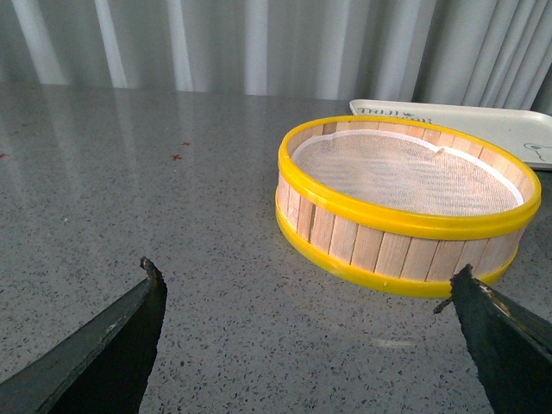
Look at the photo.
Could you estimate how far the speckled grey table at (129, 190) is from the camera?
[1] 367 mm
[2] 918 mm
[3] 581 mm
[1] 367 mm
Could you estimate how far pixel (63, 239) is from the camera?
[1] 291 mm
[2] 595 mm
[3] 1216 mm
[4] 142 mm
[1] 291 mm
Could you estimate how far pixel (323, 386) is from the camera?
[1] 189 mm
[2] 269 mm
[1] 189 mm
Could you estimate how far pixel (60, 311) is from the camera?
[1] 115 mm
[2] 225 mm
[2] 225 mm
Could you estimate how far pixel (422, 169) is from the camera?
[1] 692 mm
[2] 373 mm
[2] 373 mm
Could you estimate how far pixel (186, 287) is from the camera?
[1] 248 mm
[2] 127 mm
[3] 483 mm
[1] 248 mm
